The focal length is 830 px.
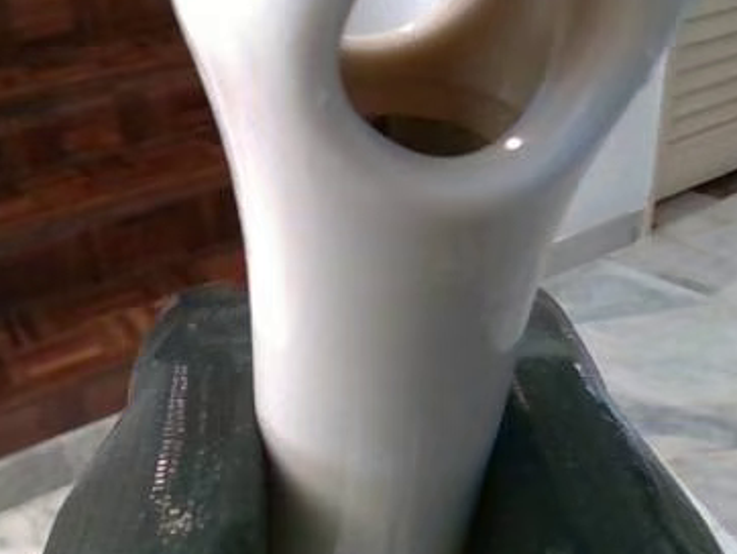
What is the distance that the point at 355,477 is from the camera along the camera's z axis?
2.53 inches

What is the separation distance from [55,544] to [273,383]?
22 mm

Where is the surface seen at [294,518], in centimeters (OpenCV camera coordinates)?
(-0.6, 2.0, 6.9)

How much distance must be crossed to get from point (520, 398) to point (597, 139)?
0.026m

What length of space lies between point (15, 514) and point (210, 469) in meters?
1.259

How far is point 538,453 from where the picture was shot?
0.069m

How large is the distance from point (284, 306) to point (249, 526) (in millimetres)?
16

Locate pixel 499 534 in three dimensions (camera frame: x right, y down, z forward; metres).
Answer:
(0.011, 0.021, 0.069)

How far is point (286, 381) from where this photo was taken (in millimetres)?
62

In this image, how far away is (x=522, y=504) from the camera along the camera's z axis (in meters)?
0.067

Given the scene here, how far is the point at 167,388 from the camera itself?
7.4 cm

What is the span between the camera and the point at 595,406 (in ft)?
0.251

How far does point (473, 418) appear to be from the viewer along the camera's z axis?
6.4 centimetres

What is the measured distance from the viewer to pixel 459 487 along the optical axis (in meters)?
0.069

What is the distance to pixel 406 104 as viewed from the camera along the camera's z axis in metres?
0.063

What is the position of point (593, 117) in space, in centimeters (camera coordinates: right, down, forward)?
(1.6, -1.1, 6.0)
